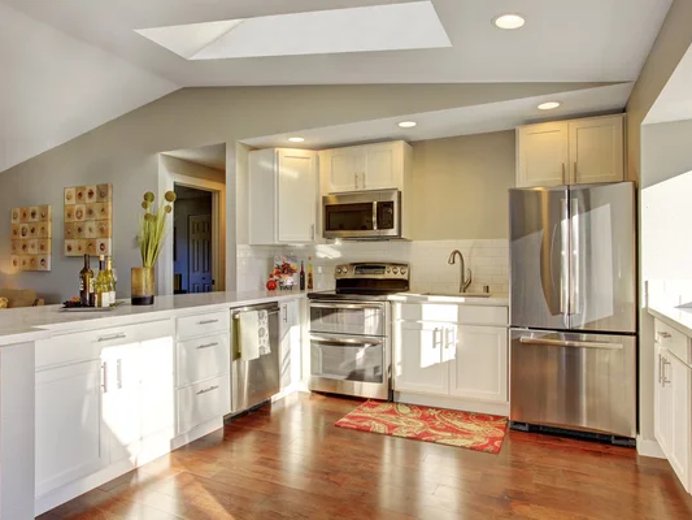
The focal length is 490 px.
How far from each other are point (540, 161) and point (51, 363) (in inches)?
129

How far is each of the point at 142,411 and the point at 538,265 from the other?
2.53 metres

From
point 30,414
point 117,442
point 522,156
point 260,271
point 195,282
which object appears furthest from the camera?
point 195,282

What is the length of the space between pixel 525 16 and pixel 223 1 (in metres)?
1.46

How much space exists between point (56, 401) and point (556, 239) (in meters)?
2.90

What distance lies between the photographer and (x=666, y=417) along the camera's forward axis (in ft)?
8.49

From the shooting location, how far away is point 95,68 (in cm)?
407

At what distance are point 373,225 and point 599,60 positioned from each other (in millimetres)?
2020

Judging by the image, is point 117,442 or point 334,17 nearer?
point 117,442

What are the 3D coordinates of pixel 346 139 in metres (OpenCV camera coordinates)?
(0.00, -1.04, 4.26)

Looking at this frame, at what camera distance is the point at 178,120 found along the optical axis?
15.2 feet

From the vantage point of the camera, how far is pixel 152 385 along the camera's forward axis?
2670 mm

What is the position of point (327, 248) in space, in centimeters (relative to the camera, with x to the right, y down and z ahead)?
(-18, -11, 475)

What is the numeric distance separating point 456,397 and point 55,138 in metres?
4.91

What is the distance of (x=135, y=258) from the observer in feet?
16.2

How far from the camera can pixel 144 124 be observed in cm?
485

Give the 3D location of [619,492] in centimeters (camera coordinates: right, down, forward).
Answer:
(135, 114, 245)

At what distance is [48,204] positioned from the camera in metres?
5.54

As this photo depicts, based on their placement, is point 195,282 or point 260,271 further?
point 195,282

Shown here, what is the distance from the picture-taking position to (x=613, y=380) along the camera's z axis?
10.1ft

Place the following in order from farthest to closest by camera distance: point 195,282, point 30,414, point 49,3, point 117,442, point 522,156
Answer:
point 195,282
point 522,156
point 49,3
point 117,442
point 30,414

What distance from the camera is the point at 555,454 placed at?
9.58 feet

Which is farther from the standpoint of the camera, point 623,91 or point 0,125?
point 0,125
